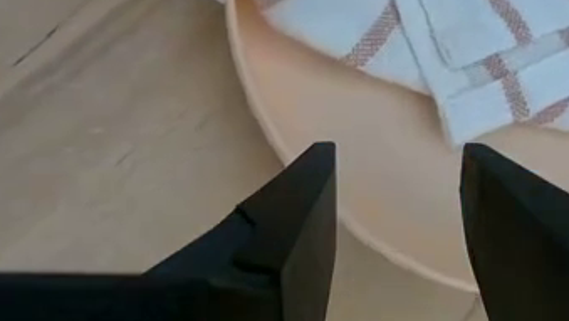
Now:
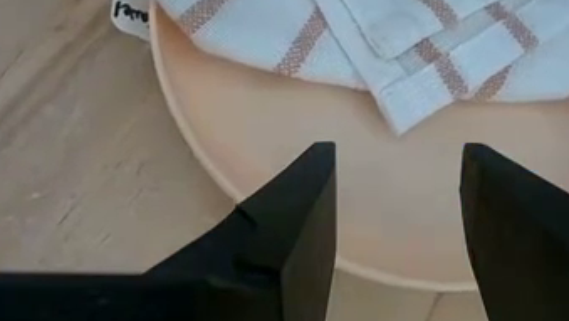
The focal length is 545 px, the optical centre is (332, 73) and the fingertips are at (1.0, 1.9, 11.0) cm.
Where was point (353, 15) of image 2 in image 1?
[427, 16]
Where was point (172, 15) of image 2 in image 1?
out of view
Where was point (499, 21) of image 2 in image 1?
out of view
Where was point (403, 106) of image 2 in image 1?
[463, 119]
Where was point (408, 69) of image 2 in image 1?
[474, 82]
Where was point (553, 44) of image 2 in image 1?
out of view
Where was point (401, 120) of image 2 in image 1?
[459, 132]
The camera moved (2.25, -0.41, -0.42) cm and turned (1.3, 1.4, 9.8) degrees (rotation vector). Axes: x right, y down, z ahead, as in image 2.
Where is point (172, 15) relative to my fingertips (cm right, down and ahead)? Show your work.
Same point in image 1: out of view, so can't triangulate
Depth by eye ≈ 18.7 cm
Right of the camera = (x − centre x) × depth ÷ focal length = (172 − 332) × 18.7 ÷ 545 = -5.5 cm
Down from the camera = (y − centre y) × depth ÷ focal length = (15 − 73) × 18.7 ÷ 545 = -2.0 cm
Offset = (right, down, depth) − fingertips = (-5.5, -2.0, 18.7) − (1.0, 1.9, 11.0) = (-6.5, -3.9, 7.7) cm
Between the fingers? no
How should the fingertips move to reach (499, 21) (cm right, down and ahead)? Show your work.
Same point in image 1: out of view, so can't triangulate
Depth by eye ≈ 20.9 cm
Right of the camera = (x − centre x) × depth ÷ focal length = (499 − 332) × 20.9 ÷ 545 = 6.4 cm
Down from the camera = (y − centre y) × depth ÷ focal length = (21 − 73) × 20.9 ÷ 545 = -2.0 cm
Offset = (right, down, depth) − fingertips = (6.4, -2.0, 20.9) − (1.0, 1.9, 11.0) = (5.4, -3.9, 9.9) cm
Between the fingers? no
